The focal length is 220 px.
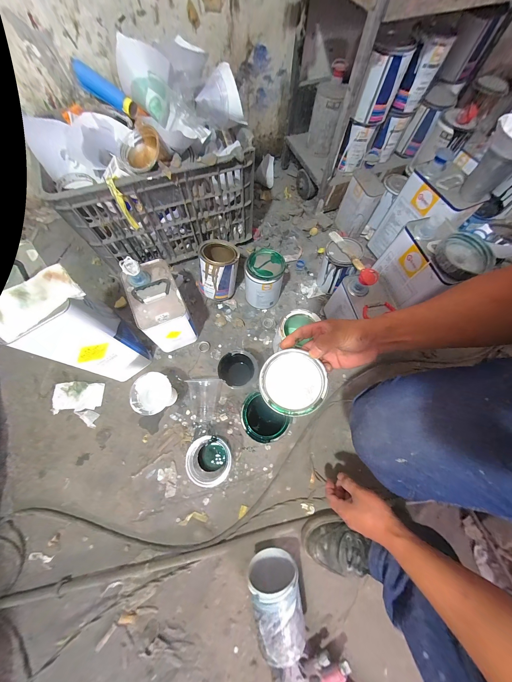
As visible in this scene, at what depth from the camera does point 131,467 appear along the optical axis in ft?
1.745

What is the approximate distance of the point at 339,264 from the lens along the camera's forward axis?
0.601 meters

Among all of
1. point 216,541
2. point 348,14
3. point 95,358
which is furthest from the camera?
point 348,14

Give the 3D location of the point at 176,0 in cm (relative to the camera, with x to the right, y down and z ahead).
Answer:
(-18.5, -79.4, 51.2)

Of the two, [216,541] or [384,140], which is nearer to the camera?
[216,541]

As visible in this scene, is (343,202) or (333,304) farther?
(343,202)

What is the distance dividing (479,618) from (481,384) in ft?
0.792

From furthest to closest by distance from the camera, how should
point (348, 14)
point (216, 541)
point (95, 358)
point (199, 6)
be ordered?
1. point (348, 14)
2. point (199, 6)
3. point (216, 541)
4. point (95, 358)

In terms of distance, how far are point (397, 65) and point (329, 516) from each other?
104.4 centimetres

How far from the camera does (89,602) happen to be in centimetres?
44.9

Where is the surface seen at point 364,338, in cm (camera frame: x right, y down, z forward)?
(14.9, -0.3, 30.3)

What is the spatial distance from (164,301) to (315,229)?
2.034 feet

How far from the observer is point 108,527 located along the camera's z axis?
493 millimetres

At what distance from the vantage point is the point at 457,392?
289 mm

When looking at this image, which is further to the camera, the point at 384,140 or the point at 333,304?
the point at 384,140

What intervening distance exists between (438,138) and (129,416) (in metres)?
1.169

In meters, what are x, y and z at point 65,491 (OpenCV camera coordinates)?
(-0.446, 0.353, 0.516)

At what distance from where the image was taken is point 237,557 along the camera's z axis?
0.479 meters

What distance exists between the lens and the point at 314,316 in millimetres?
534

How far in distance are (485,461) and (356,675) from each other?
1.690ft

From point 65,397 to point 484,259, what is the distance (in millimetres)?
1007

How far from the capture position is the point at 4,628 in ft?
1.418

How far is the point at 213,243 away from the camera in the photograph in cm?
60.7
